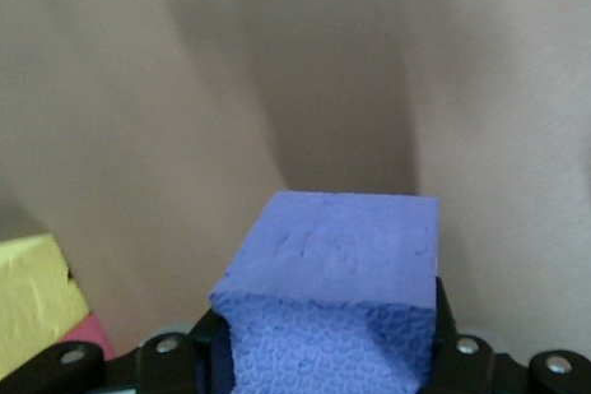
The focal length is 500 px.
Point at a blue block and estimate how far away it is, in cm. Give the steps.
Position in the image: (322, 296)
Opposite edges: (217, 311), (434, 311)
Span in the image = 434 - 217 = 217 px
Actual span ≈ 5.7 cm
Depth = focal length · actual span / span in the image = 500 · 5.7 / 217 = 13.1 cm
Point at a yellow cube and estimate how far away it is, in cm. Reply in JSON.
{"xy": [21, 300], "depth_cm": 27.7}
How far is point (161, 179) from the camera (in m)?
0.266
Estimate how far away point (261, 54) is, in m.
0.228
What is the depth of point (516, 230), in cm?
22.3
